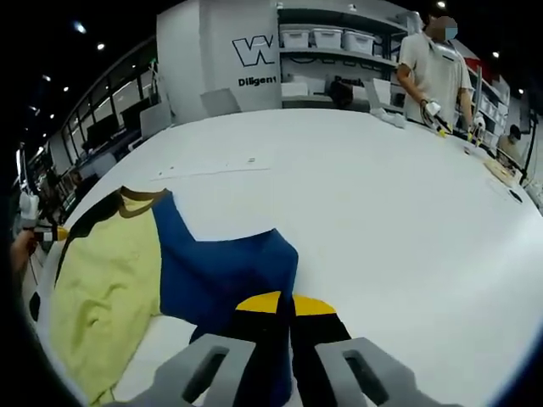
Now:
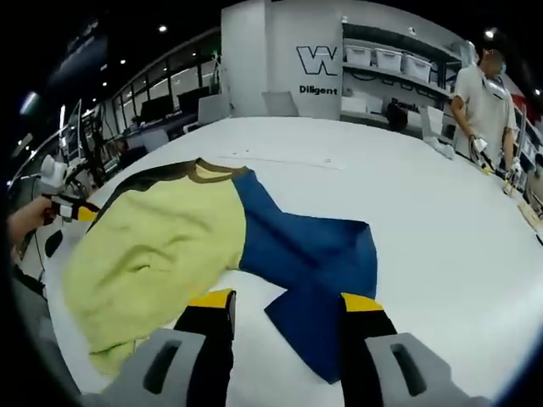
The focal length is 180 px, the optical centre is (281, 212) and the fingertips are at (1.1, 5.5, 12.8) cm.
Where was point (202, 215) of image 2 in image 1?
[127, 258]
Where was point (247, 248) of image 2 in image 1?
[163, 290]
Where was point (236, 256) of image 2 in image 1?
[156, 301]
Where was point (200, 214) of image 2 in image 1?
[126, 257]
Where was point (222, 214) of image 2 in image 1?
[143, 254]
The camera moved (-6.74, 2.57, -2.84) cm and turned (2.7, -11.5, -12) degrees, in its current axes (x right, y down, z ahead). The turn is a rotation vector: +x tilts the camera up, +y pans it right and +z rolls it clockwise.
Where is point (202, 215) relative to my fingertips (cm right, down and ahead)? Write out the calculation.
Match in image 1: (127, 258)
Lens distortion: too large to triangulate
Depth by eye ≈ 23.3 cm
Right of the camera ≈ -11.1 cm
Down from the camera ≈ 0.4 cm
From the fingertips = (right, down, depth) − fingertips = (-11.1, 0.4, 23.3) − (1.1, 5.5, 12.8) = (-12.2, -5.1, 10.5) cm
Between the fingers? no
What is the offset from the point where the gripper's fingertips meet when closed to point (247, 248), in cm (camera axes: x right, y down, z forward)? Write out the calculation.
Match in image 1: (163, 290)
Lens distortion: too large to triangulate
Depth by eye ≈ 18.8 cm
Right of the camera ≈ -3.7 cm
Down from the camera ≈ 3.8 cm
From the fingertips = (right, down, depth) − fingertips = (-3.7, 3.8, 18.8) − (1.1, 5.5, 12.8) = (-4.8, -1.7, 6.0) cm
Between the fingers? no
